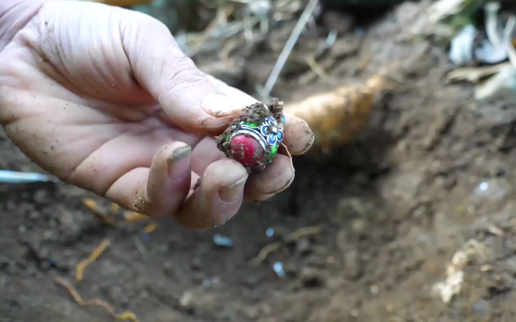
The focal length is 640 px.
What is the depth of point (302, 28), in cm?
52.6
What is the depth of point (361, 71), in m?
0.494
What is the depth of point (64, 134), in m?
0.314
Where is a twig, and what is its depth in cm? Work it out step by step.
Location: (95, 302)
Opposite edges: (55, 282), (137, 321)
Apparent size = √((137 − 55)² + (321 − 282)²) = 91 px
Real size ≈ 5.0 cm
Depth = focal length × real size ÷ apparent size = 640 × 5.0 ÷ 91 = 35.2 cm
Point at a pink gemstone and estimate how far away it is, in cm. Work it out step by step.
Location: (246, 150)
Opposite edges: (233, 138), (259, 160)
Apparent size = √((259 − 233)² + (160 − 138)²) = 34 px
Real size ≈ 1.4 cm
Depth = focal length × real size ÷ apparent size = 640 × 1.4 ÷ 34 = 26.4 cm
